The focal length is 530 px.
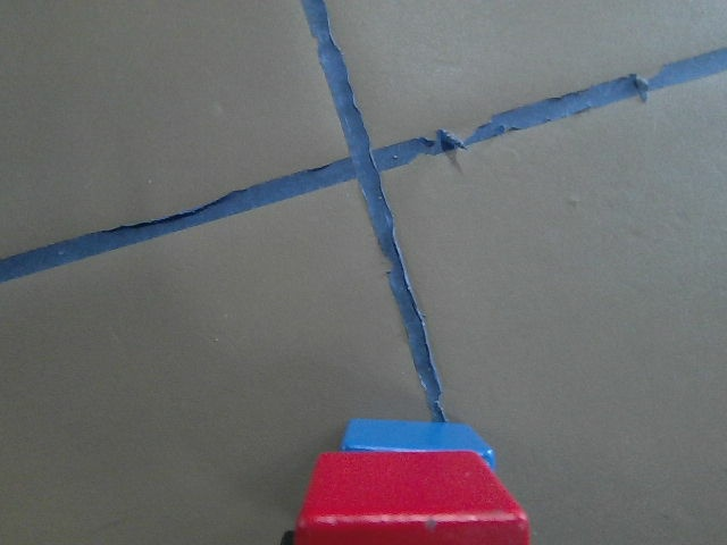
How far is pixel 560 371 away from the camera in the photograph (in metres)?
0.217

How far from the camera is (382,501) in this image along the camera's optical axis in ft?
0.410

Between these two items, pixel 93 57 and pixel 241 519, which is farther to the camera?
pixel 93 57

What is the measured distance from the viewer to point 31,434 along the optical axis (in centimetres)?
21.7

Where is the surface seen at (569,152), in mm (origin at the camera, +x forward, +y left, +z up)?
(228, -89, 53)

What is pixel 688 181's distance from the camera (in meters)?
0.226

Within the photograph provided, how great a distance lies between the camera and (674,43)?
23.3cm

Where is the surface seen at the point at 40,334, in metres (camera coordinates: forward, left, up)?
(0.221, 0.136, -0.025)

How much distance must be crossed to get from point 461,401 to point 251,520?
0.097 metres

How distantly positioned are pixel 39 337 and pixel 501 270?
0.196 meters

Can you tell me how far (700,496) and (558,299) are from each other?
9.6 cm

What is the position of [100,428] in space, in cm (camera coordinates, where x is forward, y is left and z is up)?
(21.7, 10.8, -6.3)

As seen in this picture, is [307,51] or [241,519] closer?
[241,519]

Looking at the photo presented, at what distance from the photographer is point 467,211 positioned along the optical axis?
22.5 centimetres

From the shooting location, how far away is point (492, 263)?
222 millimetres

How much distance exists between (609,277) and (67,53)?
0.841 feet

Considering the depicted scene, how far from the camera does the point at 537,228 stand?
0.735ft

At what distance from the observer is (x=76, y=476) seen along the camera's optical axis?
215 millimetres

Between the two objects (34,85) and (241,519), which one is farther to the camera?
(34,85)

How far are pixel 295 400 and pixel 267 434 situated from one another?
1.8 centimetres

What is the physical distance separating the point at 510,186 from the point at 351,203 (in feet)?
0.224
